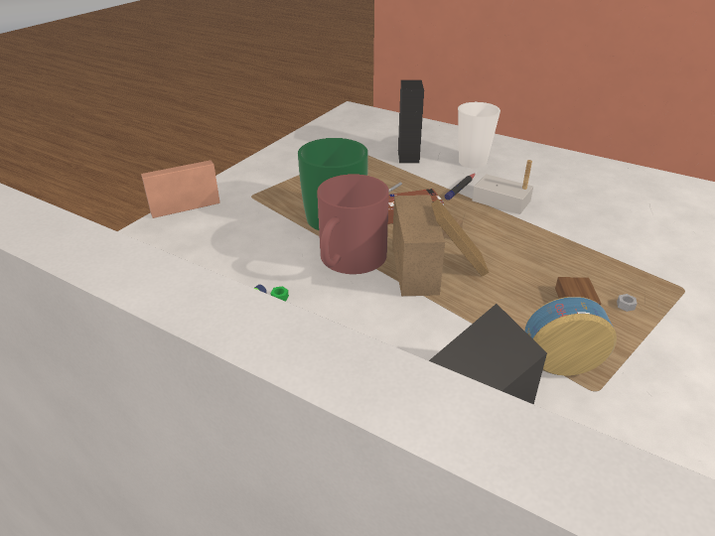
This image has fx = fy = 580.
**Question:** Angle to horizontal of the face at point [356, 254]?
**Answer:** 90 deg.

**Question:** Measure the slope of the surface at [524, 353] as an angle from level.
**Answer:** 34 deg.

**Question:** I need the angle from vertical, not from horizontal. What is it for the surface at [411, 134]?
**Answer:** 0 deg.

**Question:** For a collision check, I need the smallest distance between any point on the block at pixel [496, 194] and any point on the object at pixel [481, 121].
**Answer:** 70 millimeters.

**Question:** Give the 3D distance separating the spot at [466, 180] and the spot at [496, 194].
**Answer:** 77 millimeters.

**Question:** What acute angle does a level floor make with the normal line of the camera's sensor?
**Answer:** 36 deg.

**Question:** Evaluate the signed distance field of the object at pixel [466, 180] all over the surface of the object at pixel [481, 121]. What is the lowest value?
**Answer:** 27 millimeters.

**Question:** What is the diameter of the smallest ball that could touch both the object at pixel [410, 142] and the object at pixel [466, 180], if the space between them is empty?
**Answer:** 97 millimeters.

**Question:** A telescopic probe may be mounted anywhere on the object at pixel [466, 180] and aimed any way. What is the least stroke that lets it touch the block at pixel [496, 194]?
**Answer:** 25 millimeters.

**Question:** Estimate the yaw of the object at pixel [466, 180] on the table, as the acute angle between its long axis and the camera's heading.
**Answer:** 35 deg.

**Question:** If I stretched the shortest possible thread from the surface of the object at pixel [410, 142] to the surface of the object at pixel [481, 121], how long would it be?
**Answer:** 59 millimeters.

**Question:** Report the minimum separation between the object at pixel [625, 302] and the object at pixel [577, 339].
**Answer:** 101 millimeters.

